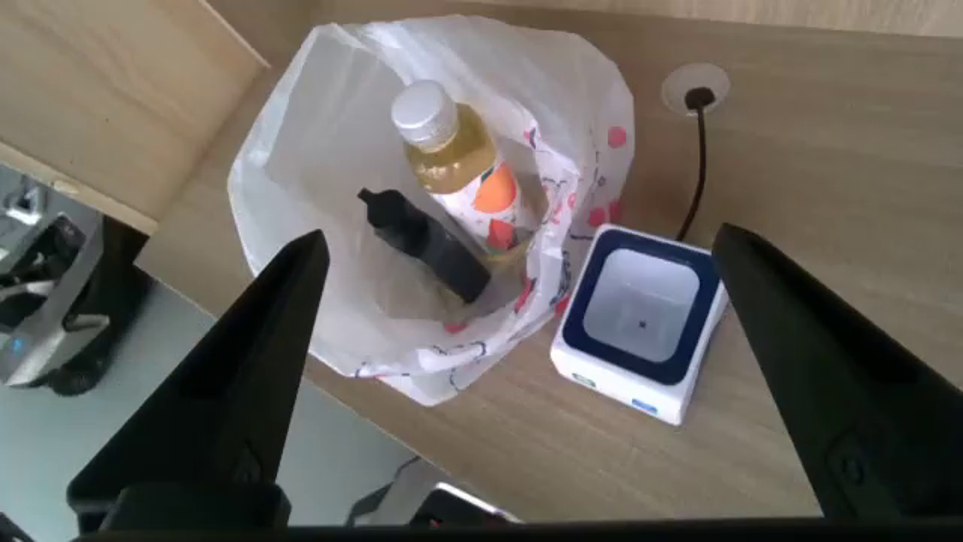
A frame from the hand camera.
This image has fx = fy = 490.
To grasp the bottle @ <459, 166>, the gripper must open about 2.2 inches.
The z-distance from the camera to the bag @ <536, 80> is 14.3 inches.
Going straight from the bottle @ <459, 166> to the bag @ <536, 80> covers 3.7 inches.
